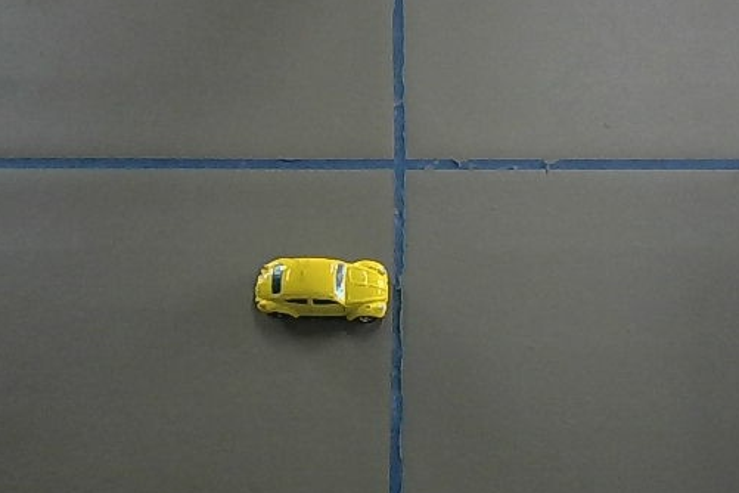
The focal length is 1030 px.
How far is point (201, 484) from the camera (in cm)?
80.1
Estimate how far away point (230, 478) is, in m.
0.801
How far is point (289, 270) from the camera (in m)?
0.822
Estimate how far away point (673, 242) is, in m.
0.876
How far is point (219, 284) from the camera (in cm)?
86.0
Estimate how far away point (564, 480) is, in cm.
80.3
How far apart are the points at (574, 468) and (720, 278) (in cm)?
20.7
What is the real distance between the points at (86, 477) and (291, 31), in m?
0.432
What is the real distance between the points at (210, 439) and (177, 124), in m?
0.283
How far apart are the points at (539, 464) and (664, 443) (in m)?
0.102
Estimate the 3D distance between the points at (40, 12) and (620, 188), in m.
0.551
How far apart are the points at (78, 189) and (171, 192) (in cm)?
8.0
